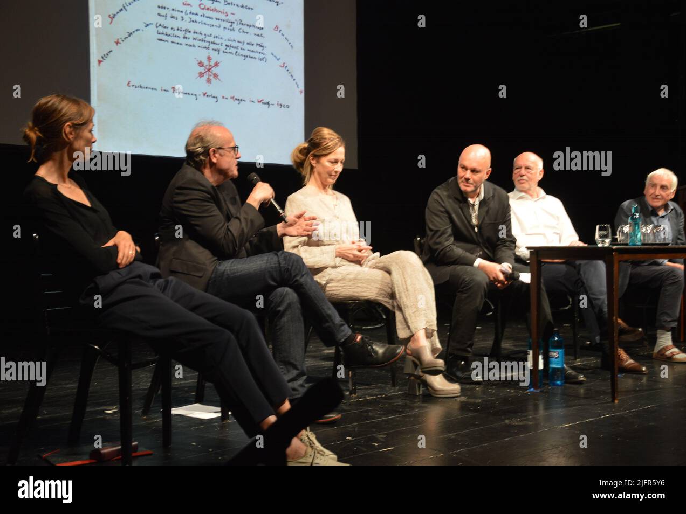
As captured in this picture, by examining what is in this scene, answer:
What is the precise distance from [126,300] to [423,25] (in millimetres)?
4356

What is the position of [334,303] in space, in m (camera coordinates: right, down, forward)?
(-0.04, 0.19, 2.79)

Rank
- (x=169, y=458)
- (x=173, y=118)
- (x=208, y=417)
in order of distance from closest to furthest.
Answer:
1. (x=169, y=458)
2. (x=208, y=417)
3. (x=173, y=118)

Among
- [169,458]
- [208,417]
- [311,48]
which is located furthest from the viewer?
[311,48]

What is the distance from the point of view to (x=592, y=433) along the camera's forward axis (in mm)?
2170

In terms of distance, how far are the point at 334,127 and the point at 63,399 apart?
8.60 feet

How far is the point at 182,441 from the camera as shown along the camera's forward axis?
2.11 m

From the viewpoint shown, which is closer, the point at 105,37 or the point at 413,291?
the point at 413,291

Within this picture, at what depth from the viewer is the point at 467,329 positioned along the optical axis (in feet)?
9.97

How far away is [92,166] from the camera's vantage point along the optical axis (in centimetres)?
342

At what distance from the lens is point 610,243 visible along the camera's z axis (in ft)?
10.4

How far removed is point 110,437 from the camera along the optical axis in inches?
84.7

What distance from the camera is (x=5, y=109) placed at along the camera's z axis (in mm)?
3145

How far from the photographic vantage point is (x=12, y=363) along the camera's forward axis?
11.0 feet

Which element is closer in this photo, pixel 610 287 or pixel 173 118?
pixel 610 287

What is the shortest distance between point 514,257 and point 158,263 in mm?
1875

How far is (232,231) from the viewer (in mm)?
2257

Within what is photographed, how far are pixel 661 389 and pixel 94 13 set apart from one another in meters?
3.11

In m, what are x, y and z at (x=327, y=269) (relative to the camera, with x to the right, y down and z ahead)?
(-0.06, 0.05, 2.82)

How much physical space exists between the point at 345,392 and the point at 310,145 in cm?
105

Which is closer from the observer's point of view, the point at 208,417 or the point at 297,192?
the point at 208,417

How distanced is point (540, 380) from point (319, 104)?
93.0 inches

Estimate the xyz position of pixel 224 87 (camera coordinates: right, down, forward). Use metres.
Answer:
(-0.66, -0.95, 3.90)
